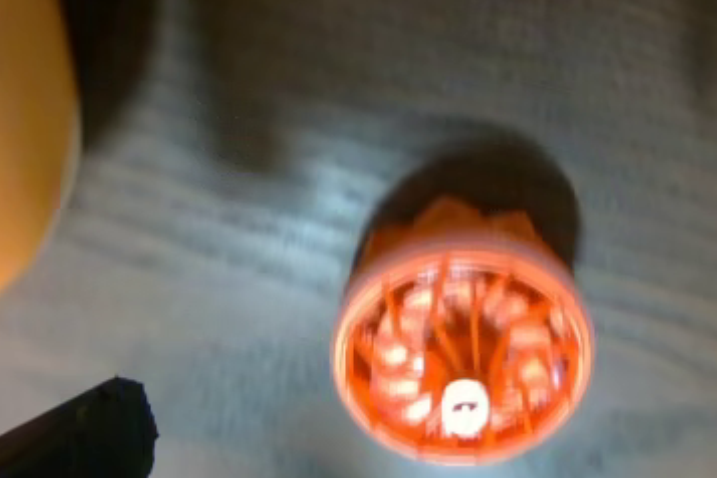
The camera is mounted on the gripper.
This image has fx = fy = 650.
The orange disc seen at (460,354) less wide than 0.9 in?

No.

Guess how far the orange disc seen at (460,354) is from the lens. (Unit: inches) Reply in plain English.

The estimated depth of the orange disc seen at (460,354) from the camera is 4.8 in.

